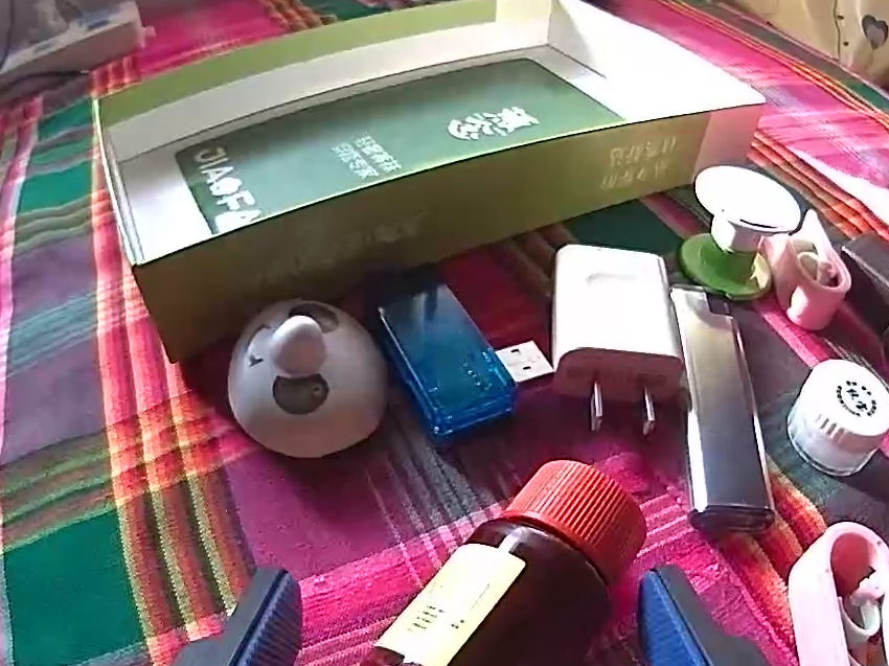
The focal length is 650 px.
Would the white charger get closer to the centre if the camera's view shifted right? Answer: yes
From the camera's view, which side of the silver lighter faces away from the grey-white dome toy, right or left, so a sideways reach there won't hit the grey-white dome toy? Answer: right
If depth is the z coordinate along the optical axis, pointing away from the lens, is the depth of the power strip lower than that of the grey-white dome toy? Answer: no
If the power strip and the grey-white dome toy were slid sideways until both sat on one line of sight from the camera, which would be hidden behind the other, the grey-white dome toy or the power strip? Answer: the power strip
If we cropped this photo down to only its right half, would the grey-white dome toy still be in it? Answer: no
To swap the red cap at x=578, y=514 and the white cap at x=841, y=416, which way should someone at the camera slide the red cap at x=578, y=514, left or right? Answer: right
